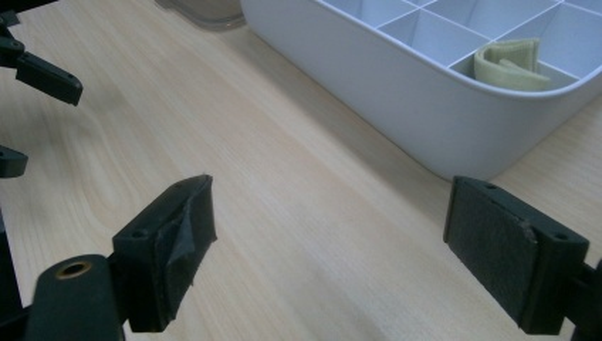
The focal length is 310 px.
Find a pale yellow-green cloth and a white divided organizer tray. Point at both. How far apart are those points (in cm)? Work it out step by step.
Pale yellow-green cloth: pixel (507, 68), depth ≈ 17.3 cm
White divided organizer tray: pixel (385, 50), depth ≈ 17.3 cm
Gap in the image plane ≈ 7.0 cm
Depth gap = 17.3 − 17.3 = 0.0 cm
Distance = √(gap in the image plane² + depth gap²) = √(7.0² + 0.0²) = 7.0 cm
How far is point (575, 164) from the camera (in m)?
0.204
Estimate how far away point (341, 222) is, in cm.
18.9
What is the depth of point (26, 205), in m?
0.212
